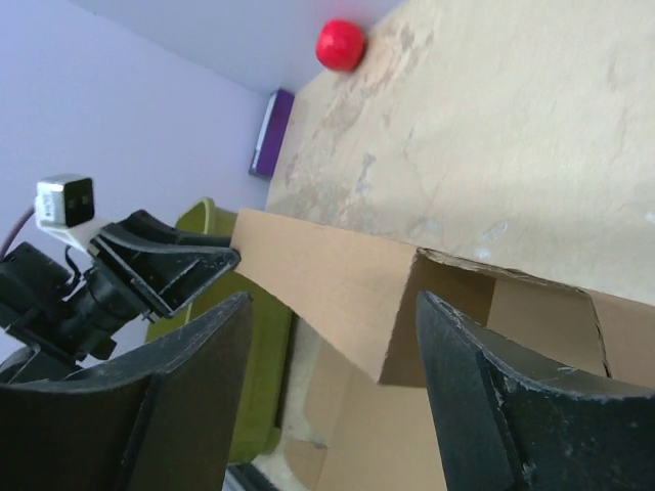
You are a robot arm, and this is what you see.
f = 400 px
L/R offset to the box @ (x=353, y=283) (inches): 0.4 right
